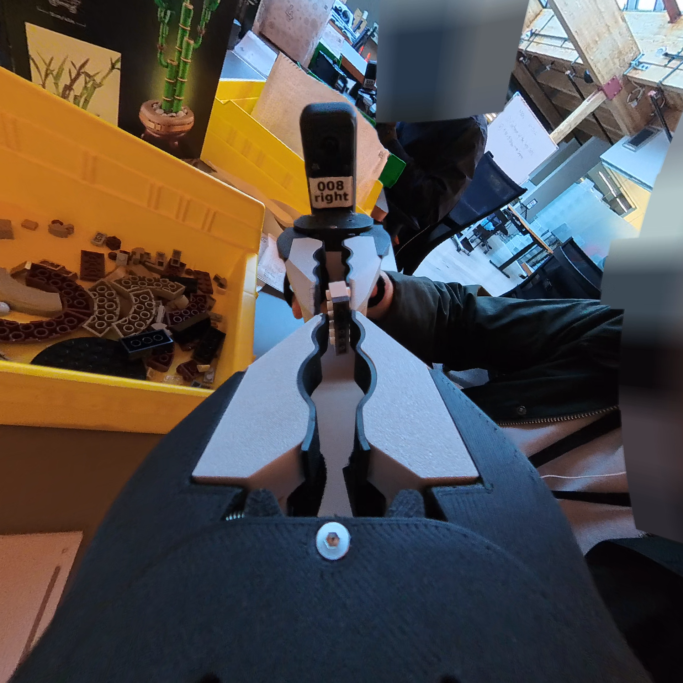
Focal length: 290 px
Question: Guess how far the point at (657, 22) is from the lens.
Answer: The camera is 4194 millimetres from the point at (657, 22).

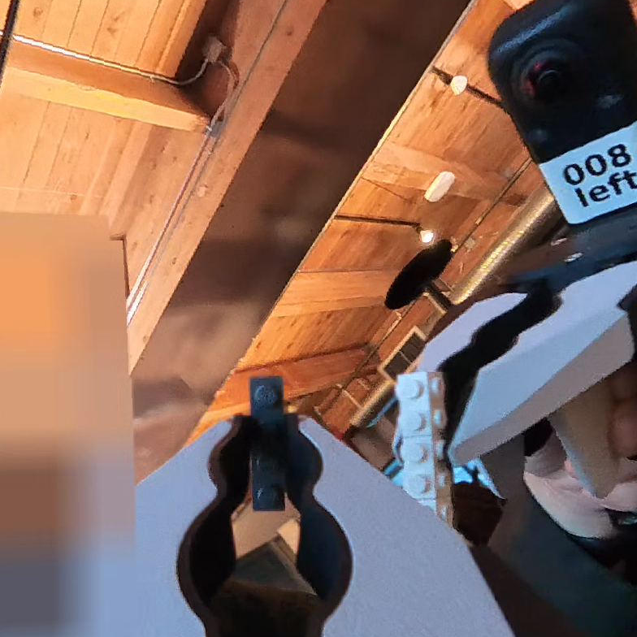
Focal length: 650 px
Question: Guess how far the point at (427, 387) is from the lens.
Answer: The camera is 167 millimetres from the point at (427, 387).

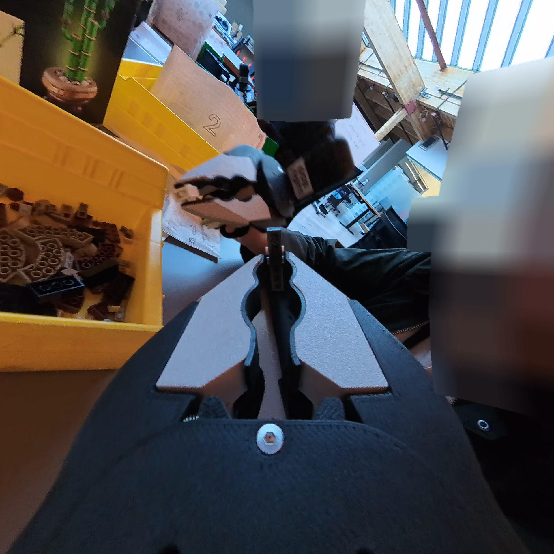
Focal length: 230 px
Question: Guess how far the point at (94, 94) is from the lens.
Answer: The camera is 319 millimetres from the point at (94, 94).

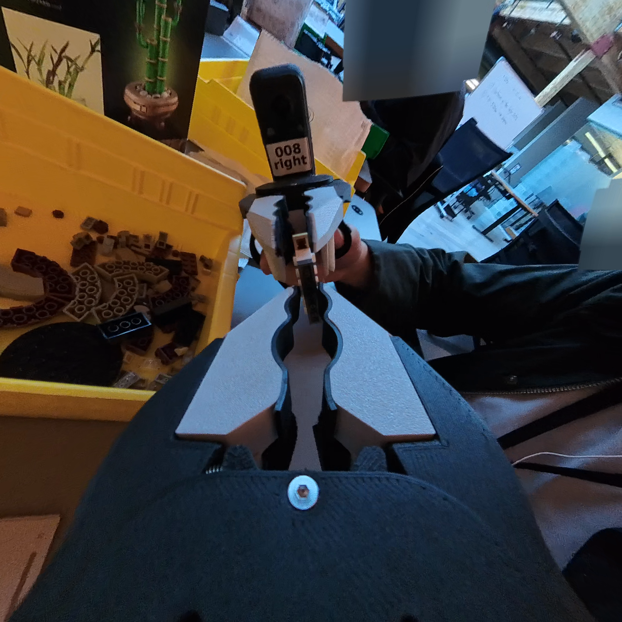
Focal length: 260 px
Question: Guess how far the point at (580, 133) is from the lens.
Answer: The camera is 4835 millimetres from the point at (580, 133).

